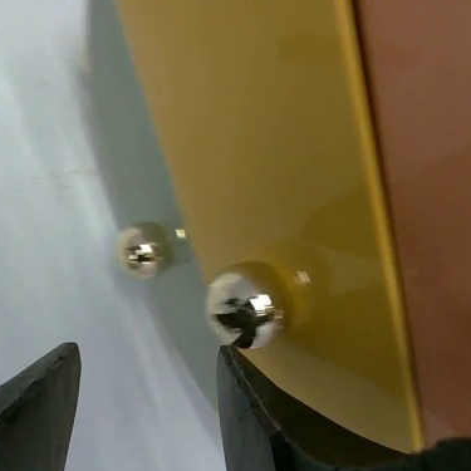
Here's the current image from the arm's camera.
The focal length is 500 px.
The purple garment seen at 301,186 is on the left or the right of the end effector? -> Not in this picture.
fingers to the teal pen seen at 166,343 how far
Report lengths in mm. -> Teal pen not visible.
